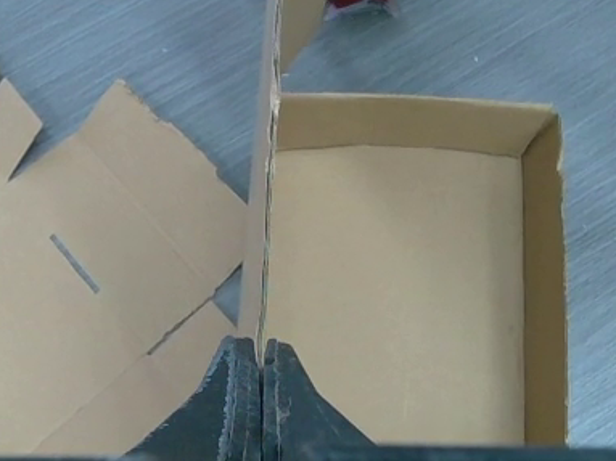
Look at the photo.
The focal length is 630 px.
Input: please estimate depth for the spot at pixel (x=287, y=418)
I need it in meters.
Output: Approx. 0.09 meters
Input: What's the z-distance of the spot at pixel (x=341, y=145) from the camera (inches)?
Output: Approx. 18 inches
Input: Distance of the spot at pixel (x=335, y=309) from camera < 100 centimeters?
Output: Yep
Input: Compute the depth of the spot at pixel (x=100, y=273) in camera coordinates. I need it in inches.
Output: Approx. 18 inches
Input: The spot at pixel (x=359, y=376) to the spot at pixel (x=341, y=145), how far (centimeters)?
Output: Approx. 16 centimeters
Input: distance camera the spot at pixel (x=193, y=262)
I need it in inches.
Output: Approx. 18 inches
